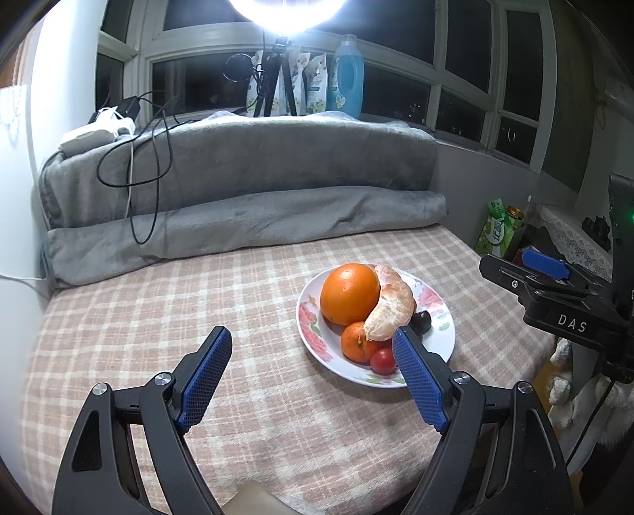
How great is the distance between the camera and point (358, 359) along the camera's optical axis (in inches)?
8.58

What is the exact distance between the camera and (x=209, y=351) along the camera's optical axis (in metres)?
0.091

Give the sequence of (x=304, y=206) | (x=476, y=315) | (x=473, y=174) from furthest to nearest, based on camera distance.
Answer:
(x=473, y=174), (x=304, y=206), (x=476, y=315)

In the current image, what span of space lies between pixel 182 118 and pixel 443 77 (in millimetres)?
1485

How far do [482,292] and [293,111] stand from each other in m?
0.506

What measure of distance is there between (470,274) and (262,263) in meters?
0.357

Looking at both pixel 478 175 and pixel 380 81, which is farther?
pixel 380 81

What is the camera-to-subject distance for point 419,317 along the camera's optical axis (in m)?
0.248

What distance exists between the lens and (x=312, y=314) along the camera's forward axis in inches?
10.14

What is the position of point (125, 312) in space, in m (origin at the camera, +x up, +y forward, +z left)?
(-0.066, 0.253, 0.253)

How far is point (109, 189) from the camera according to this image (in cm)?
28.4

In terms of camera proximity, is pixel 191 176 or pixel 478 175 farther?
pixel 478 175

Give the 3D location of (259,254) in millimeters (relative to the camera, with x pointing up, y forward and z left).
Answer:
(14, 377, 83)

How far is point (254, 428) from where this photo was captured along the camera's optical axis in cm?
17.2

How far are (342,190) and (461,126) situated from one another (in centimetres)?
158.5

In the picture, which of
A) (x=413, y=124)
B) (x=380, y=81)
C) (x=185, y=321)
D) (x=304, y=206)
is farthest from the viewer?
(x=413, y=124)

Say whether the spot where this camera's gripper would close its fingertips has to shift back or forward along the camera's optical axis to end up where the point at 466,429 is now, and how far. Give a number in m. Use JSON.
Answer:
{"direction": "back", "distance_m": 0.082}

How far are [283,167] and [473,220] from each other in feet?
2.064

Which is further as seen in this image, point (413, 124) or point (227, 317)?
point (413, 124)

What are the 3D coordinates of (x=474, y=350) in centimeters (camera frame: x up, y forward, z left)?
(-10.9, 24.2, -20.3)

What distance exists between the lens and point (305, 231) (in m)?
0.408

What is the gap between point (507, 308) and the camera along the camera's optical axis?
300 mm

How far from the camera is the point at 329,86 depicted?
625 mm

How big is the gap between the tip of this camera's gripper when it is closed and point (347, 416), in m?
0.121

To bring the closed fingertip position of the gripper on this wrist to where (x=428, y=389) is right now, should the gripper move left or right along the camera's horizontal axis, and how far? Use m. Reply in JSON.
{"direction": "right", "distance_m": 0.043}

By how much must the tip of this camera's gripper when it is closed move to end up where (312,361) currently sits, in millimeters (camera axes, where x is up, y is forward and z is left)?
(-65, 105, 0)

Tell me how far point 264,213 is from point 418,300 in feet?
0.859
